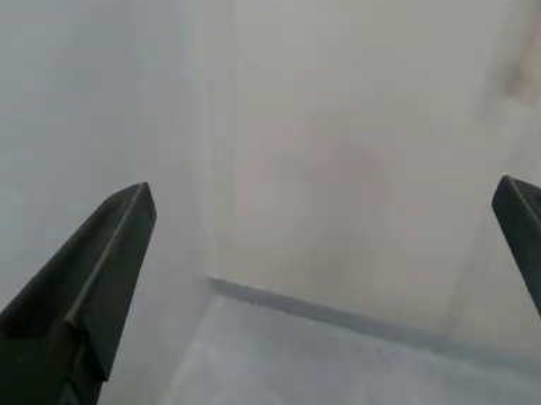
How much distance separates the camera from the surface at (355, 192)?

Around 667 millimetres

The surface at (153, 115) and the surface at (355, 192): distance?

Around 300 millimetres

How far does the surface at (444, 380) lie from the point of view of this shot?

Around 831 millimetres

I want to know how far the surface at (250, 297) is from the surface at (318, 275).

Around 214 millimetres

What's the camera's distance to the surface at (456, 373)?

Around 844 millimetres

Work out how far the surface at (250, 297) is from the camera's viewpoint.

Around 946 millimetres

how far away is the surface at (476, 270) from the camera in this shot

Around 690 millimetres

